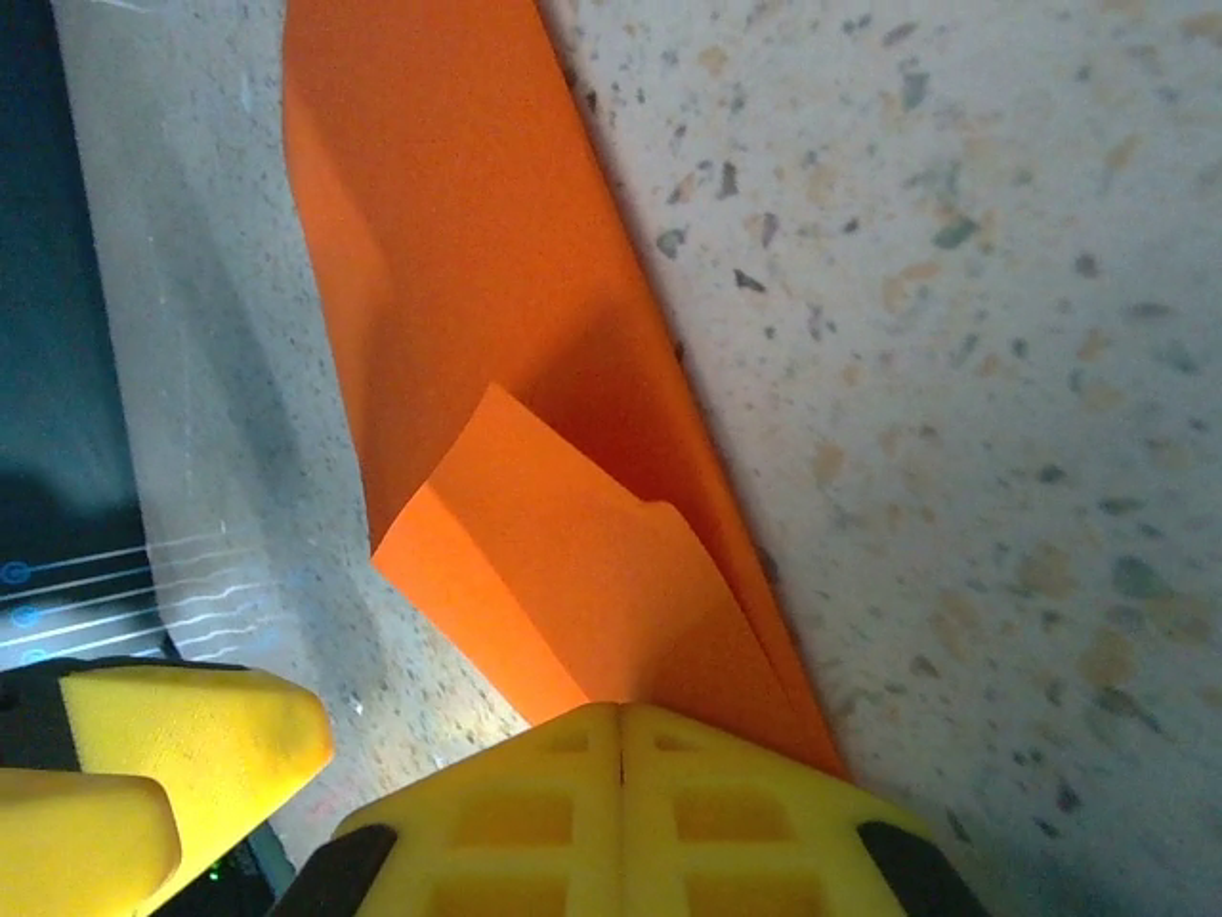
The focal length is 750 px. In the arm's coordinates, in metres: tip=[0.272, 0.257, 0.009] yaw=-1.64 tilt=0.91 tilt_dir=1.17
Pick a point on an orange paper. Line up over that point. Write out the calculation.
Orange paper: pixel (472, 256)
Where the gripper would land: (657, 728)
Error right in the image ≈ -0.035 m
Error up in the image ≈ 0.061 m
Image right, in the arm's axes = (cos(yaw), sin(yaw)) = (cos(-1.64), sin(-1.64)) = (-0.069, -0.998)
Image up, in the arm's axes = (-sin(yaw), cos(yaw)) = (0.998, -0.069)
Move = error right * image right + error up * image up = -0.035 * (-0.069, -0.998) + 0.061 * (0.998, -0.069) = (0.063, 0.031) m
New position = tip + move = (0.272, 0.257) + (0.063, 0.031) = (0.335, 0.288) m
Distance to move = sqrt(0.063^2 + 0.031^2) = 0.070 m
Already lined up (within 0.02 m)? 0.070 >= 0.02, so no
